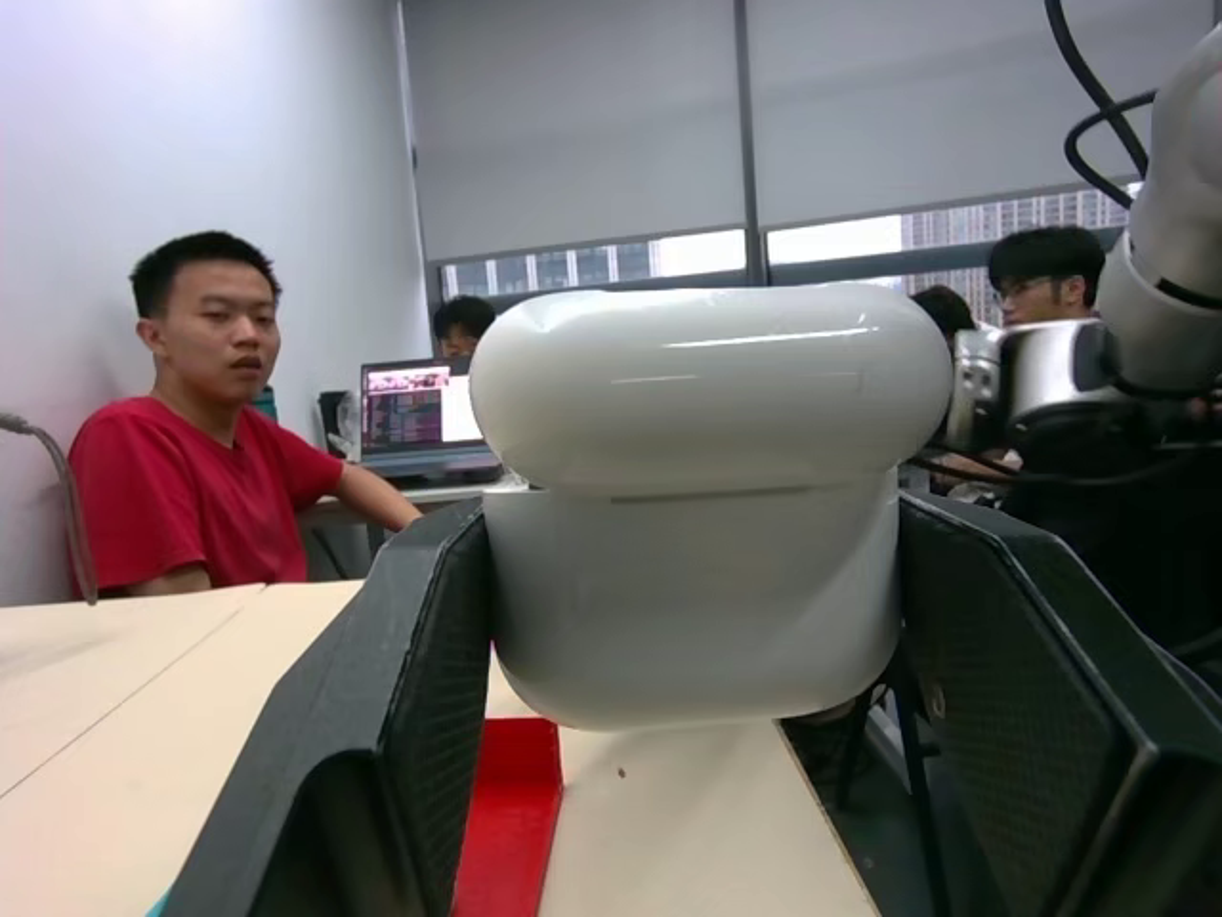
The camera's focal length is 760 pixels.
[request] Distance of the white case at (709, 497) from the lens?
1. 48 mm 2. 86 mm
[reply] 2
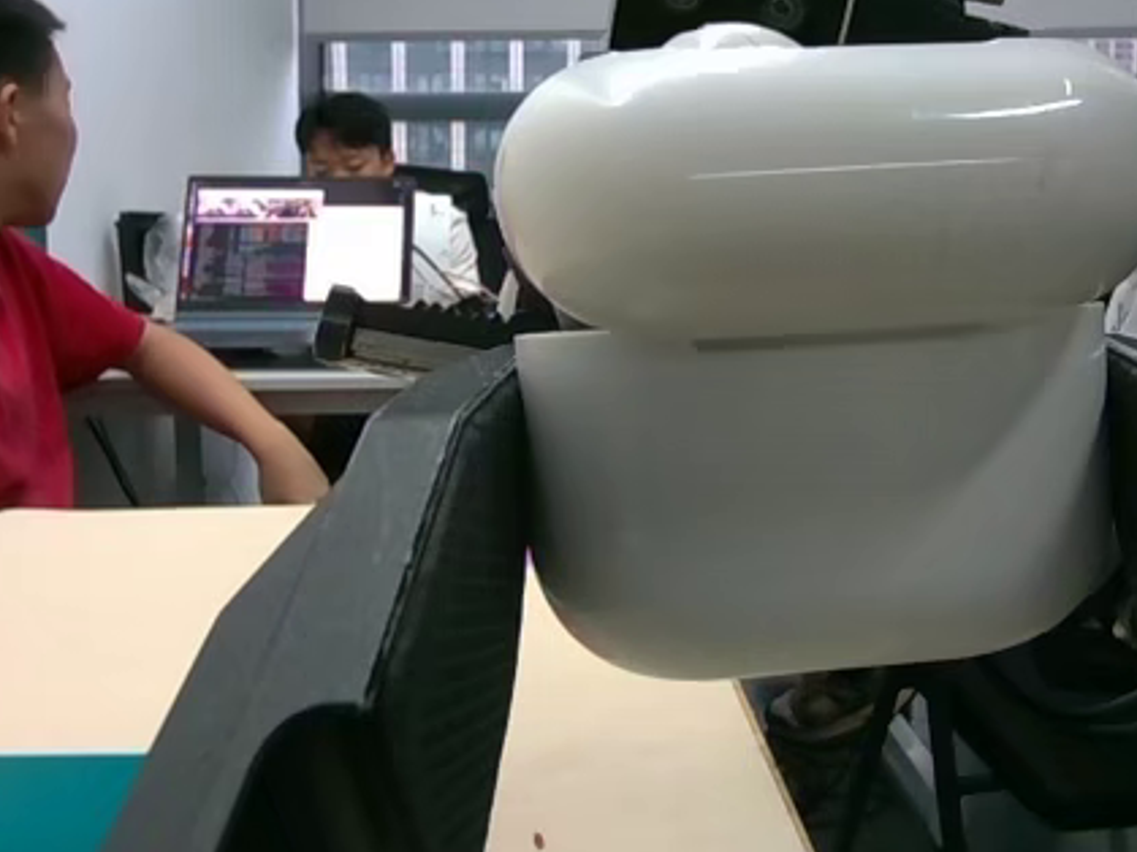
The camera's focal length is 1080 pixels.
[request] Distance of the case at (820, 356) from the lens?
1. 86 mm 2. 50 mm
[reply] 1
